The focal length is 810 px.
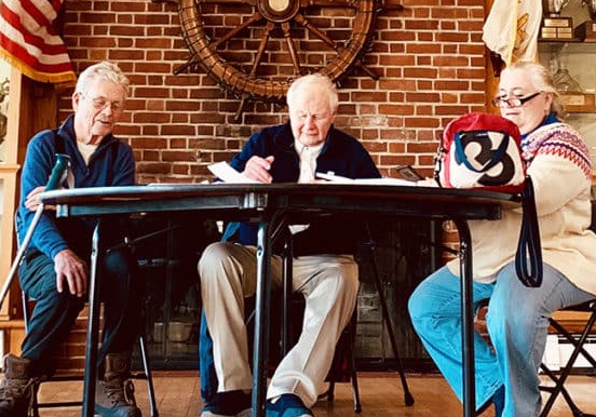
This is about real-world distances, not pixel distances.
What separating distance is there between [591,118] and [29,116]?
3.01m

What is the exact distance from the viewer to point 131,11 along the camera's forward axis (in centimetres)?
431

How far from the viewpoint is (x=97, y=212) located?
79.7 inches

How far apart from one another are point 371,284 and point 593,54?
1.85 metres

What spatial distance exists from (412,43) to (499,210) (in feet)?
8.00

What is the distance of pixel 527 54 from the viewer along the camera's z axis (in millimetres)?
4295

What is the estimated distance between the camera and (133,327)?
93.3 inches

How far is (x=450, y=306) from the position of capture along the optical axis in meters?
2.41

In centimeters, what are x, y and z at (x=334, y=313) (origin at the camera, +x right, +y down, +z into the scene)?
(11, 31, 236)

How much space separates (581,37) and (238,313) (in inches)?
121

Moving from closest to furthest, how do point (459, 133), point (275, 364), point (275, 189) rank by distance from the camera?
1. point (275, 189)
2. point (459, 133)
3. point (275, 364)

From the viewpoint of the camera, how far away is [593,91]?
4570 mm

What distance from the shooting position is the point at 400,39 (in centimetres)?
438

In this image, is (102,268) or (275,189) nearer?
(275,189)

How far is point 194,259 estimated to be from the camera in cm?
358

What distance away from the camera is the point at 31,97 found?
165 inches

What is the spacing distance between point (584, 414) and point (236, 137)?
2343mm

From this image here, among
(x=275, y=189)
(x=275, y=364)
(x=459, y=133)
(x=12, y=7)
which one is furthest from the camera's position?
(x=12, y=7)

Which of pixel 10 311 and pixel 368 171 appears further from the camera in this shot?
pixel 10 311

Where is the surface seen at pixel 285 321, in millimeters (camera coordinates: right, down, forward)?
(-41, 365, 2581)

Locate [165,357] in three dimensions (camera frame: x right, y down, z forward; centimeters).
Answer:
(-66, 74, 398)

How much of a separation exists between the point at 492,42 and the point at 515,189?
2429 mm

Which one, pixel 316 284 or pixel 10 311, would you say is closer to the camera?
pixel 316 284
